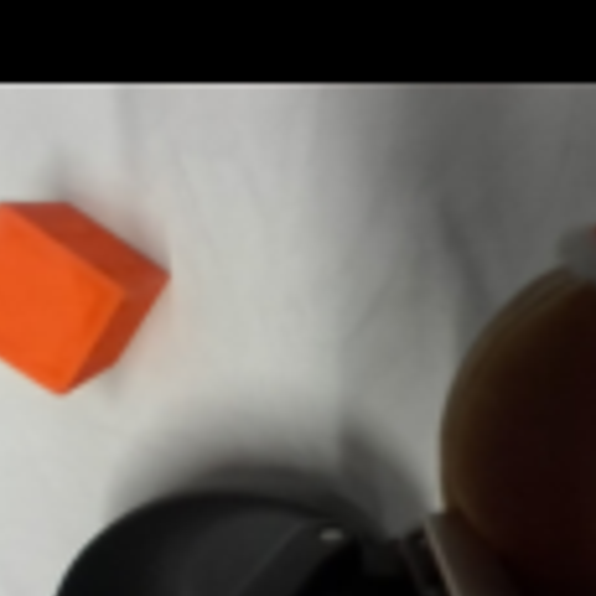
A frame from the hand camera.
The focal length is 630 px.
Checking: how far is the point at column 551, row 137 from the orange cube @ column 54, row 298?
[1] 21.1 cm [2] 12.6 cm
Answer: 1
Tell me the distance from the viewpoint to the orange cube @ column 54, row 298.
[1] 12.1 cm [2] 25.9 cm
Answer: 2
Depth estimate for the point at column 178, row 412, please.
[1] 31.1 cm [2] 15.7 cm [3] 61.3 cm
Answer: 1
If I'm looking through this camera, how far away is the point at column 173, row 437?
[1] 31.3 cm [2] 56.4 cm
Answer: 1
What's the camera's distance to the point at column 194, row 526?
[1] 15.5 cm [2] 29.6 cm
Answer: 2
